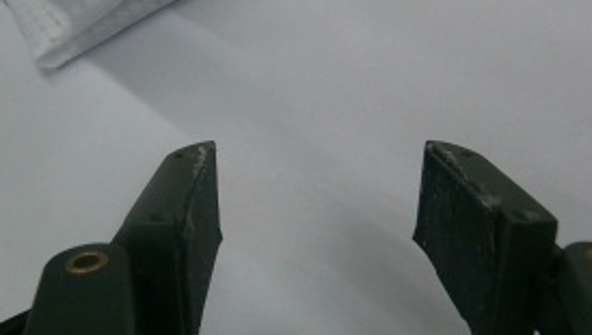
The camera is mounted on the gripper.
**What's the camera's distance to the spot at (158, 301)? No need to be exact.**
about 7 centimeters

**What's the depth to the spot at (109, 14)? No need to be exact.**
about 19 centimeters

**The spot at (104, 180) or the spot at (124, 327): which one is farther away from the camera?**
the spot at (104, 180)

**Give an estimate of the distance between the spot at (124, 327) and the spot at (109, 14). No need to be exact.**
about 16 centimeters

